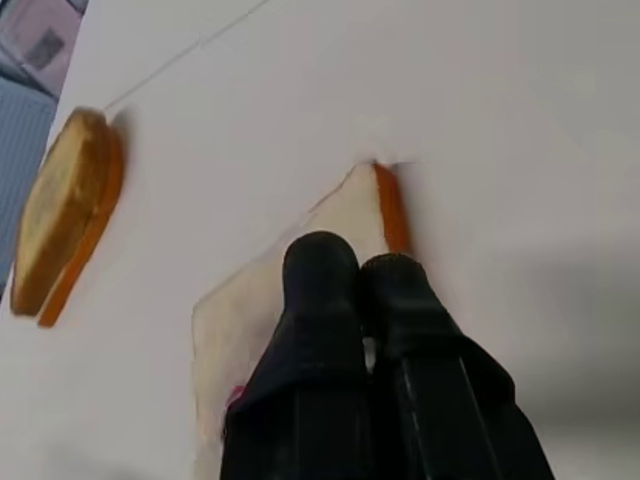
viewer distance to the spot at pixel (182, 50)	14.9 in.
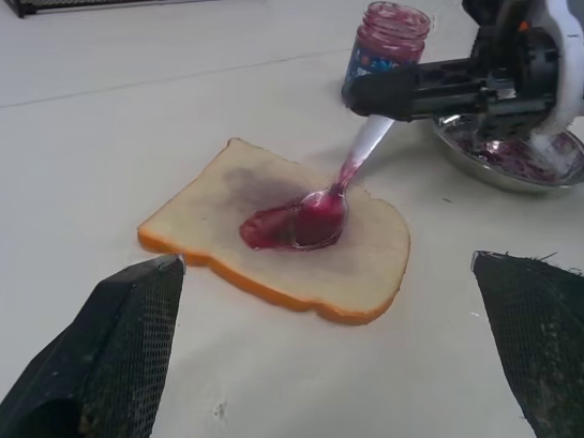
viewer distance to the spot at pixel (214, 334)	7.5 in.
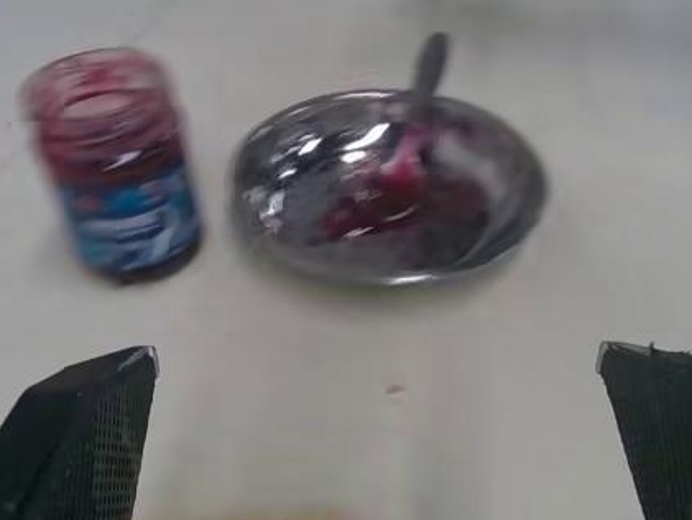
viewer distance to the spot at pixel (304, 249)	10.6 in.
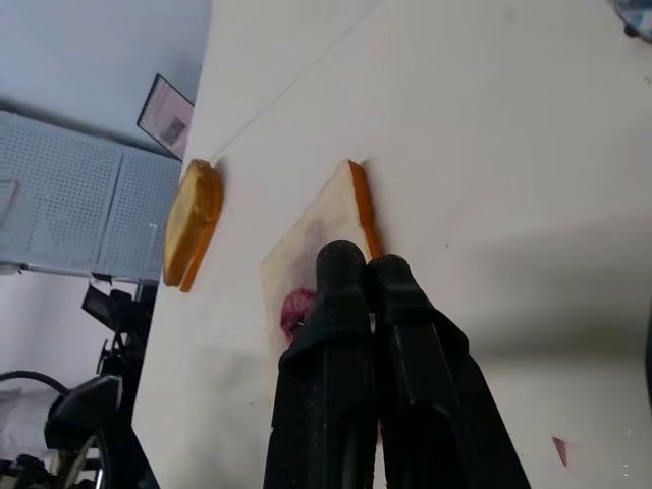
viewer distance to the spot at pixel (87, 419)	9.8 in.
